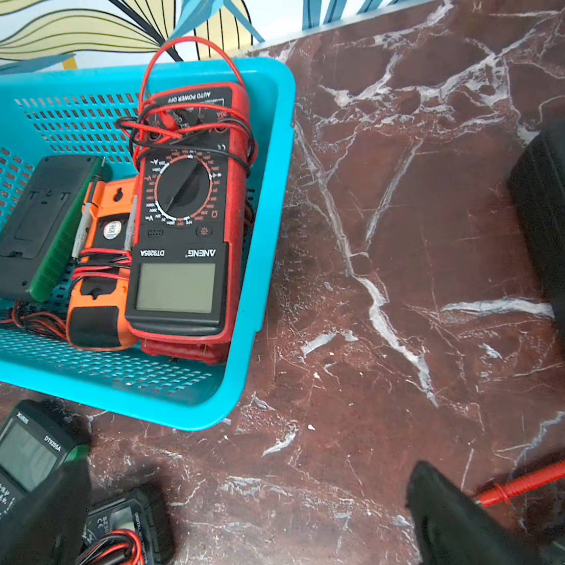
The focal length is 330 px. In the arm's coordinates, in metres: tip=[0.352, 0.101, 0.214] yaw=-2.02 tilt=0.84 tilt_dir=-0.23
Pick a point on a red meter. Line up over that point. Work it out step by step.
Red meter: at (183, 204)
Spot straight below the gripper: (298, 442)
Error right in the image ≈ -0.071 m
Error up in the image ≈ 0.158 m
Image right, in the arm's axes = (cos(yaw), sin(yaw)) = (cos(-2.02), sin(-2.02)) = (-0.434, -0.901)
Image up, in the arm's axes = (-sin(yaw), cos(yaw)) = (0.901, -0.434)
Move = error right * image right + error up * image up = -0.071 * (-0.434, -0.901) + 0.158 * (0.901, -0.434) = (0.173, -0.005) m
Target = tip + move = (0.352, 0.101) + (0.173, -0.005) = (0.525, 0.096) m
Length of the move = sqrt(0.173^2 + (-0.005)^2) = 0.173 m
Lined up to begin with (within 0.02 m)? 0.173 >= 0.02, so no
